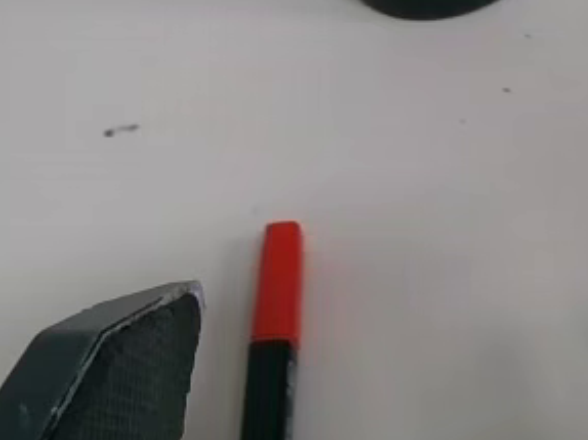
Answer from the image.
Query: Please tell me the depth of point 183,353 as seen from the camera. In inches, please.
Result: 4 inches
Query: Now determine: point 27,414 or point 562,289, which is farther from the camera?
Result: point 562,289
Query: point 105,324 vs point 496,365, which is further away
Result: point 496,365
Query: I want to know how far point 392,422 is from the camera. In inches, please.
Result: 7 inches
Query: Say the depth of point 326,357. In inches, please.
Result: 7 inches
